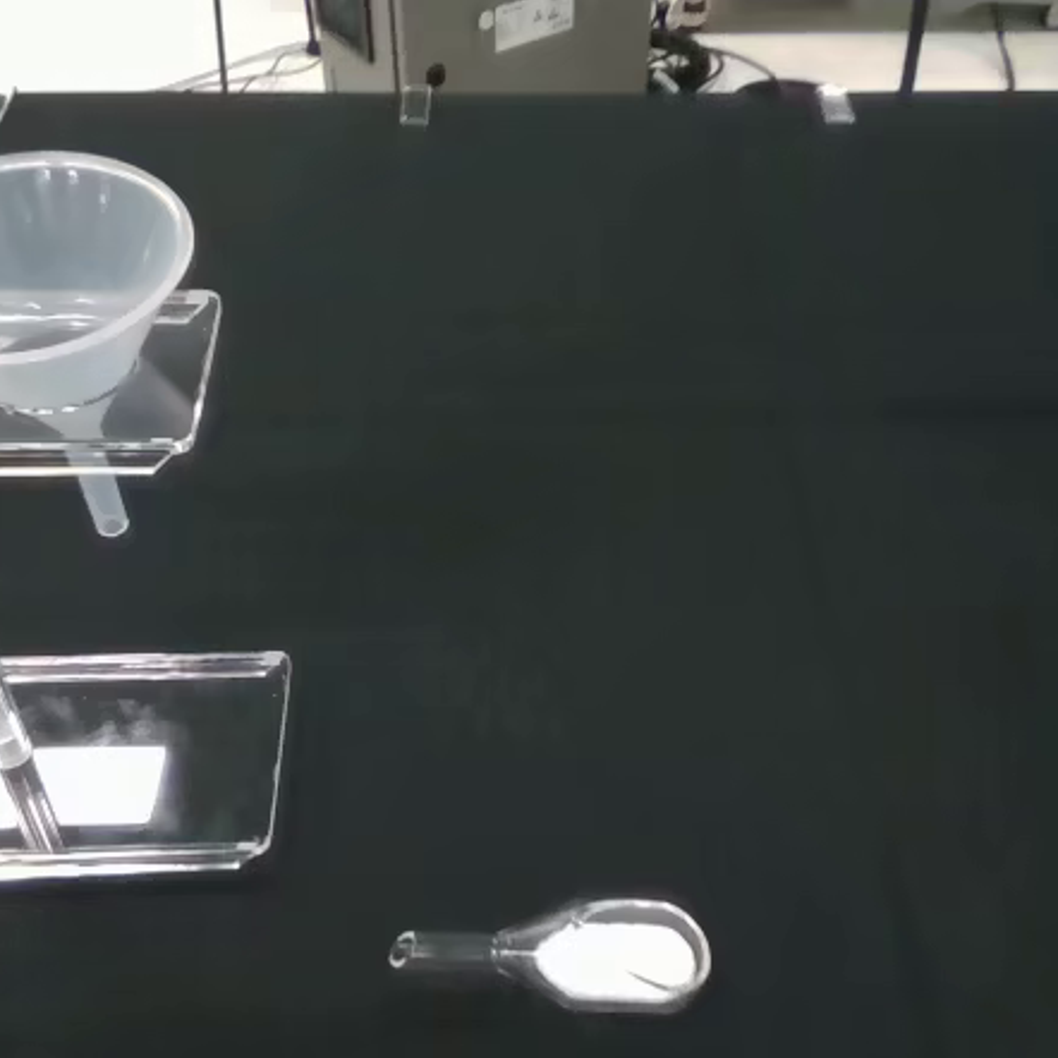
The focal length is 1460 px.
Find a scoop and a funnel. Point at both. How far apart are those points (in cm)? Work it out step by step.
Scoop: pixel (573, 958), depth ≈ 49.4 cm
Funnel: pixel (22, 278), depth ≈ 43.3 cm
Offset across the image ≈ 27.1 cm
Depth offset = 49.4 - 43.3 = 6.1 cm
Distance = sqrt(offset across the image^2 + depth offset^2) = sqrt(27.1^2 + 6.1^2) = 27.8 cm
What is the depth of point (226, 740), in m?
0.56
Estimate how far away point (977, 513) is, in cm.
67.2
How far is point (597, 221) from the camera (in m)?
0.84
